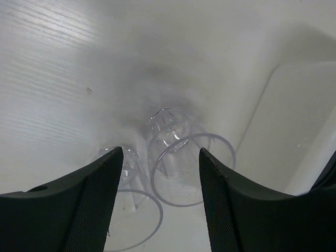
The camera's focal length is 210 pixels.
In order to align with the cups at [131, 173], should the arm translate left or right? left
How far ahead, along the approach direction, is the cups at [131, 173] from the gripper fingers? ~0.048 meters
